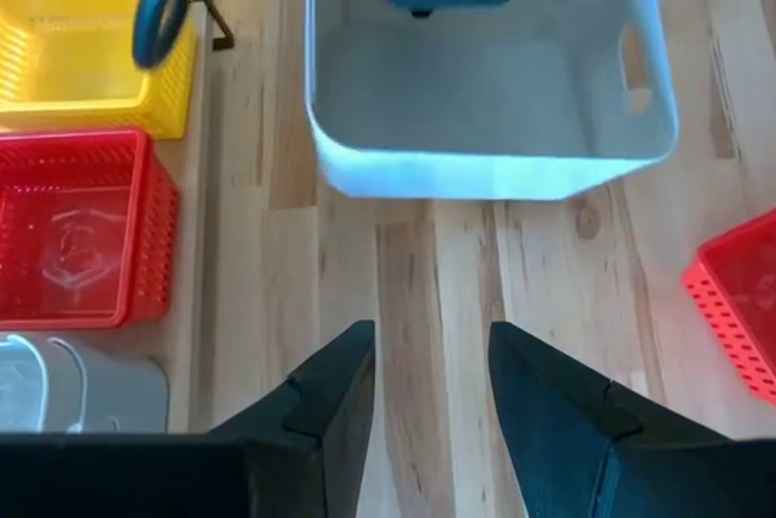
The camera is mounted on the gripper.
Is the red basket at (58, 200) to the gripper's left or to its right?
left

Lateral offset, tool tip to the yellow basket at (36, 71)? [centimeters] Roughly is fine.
29 centimeters left

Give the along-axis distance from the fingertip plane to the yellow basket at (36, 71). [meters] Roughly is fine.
approximately 0.29 meters

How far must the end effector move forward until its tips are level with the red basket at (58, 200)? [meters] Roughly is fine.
approximately 0.23 meters

